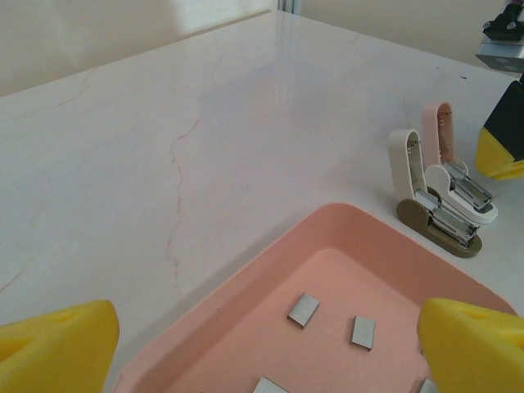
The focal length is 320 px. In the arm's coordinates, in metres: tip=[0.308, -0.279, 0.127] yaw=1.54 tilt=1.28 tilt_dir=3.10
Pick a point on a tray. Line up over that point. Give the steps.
Tray: at (245, 286)
Where the gripper would land: below the picture
Error right in the picture ~ -0.011 m
Error up in the picture ~ 0.060 m
Picture right, in the arm's axes = (cos(yaw), sin(yaw)) = (cos(1.54), sin(1.54)) = (0.031, 1.000)
Picture up, in the arm's axes = (-sin(yaw), cos(yaw)) = (-1.000, 0.031)
Move = error right * picture right + error up * picture up = -0.011 * (0.031, 1.000) + 0.060 * (-1.000, 0.031) = (-0.060, -0.009) m
New position = tip + move = (0.308, -0.279) + (-0.060, -0.009) = (0.248, -0.288) m
Distance to move = sqrt((-0.060)**2 + (-0.009)**2) = 0.061 m
Lined up to begin with (within 0.02 m)? 0.061 >= 0.02, so no
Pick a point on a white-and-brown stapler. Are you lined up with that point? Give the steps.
White-and-brown stapler: at (429, 214)
Where the gripper would land: below the picture
Error right in the picture ~ 0.131 m
Error up in the picture ~ 0.133 m
Picture right, in the arm's axes = (cos(yaw), sin(yaw)) = (cos(1.54), sin(1.54)) = (0.031, 1.000)
Picture up, in the arm's axes = (-sin(yaw), cos(yaw)) = (-1.000, 0.031)
Move = error right * picture right + error up * picture up = 0.131 * (0.031, 1.000) + 0.133 * (-1.000, 0.031) = (-0.129, 0.135) m
New position = tip + move = (0.308, -0.279) + (-0.129, 0.135) = (0.179, -0.144) m
Distance to move = sqrt((-0.129)**2 + 0.135**2) = 0.187 m
Lined up (within 0.02 m)? 0.187 >= 0.02, so no
